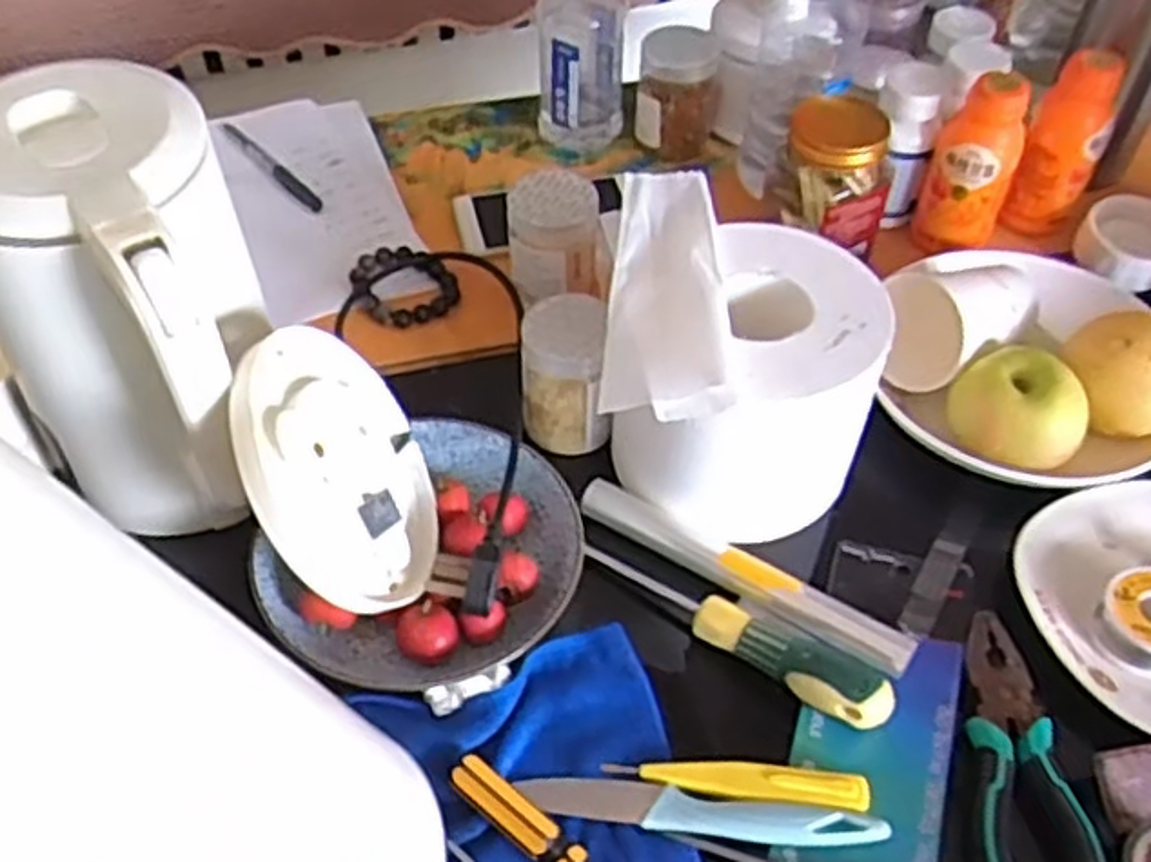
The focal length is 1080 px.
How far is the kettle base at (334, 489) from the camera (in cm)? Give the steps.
Edge pixels: (279, 329), (387, 612)
Actual span across the view ≈ 15.6 cm
Span in pixels = √((387 − 279)² + (612 − 329)²) = 303 px
Distance from the camera = focal length × actual span / span in pixels = 1080 × 15.6 / 303 = 55.6 cm
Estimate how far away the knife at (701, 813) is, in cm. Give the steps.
Edge pixels: (512, 784), (888, 838)
Actual span across the view ≈ 18.9 cm
Span in pixels = √((888 − 512)² + (838 − 784)²) = 380 px
Distance from the camera = focal length × actual span / span in pixels = 1080 × 18.9 / 380 = 53.7 cm
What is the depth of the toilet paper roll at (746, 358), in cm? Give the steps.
Edge pixels: (699, 171), (699, 534)
Actual span across the view ≈ 21.3 cm
Span in pixels = 534 − 171 = 363 px
Distance from the camera = focal length × actual span / span in pixels = 1080 × 21.3 / 363 = 63.4 cm
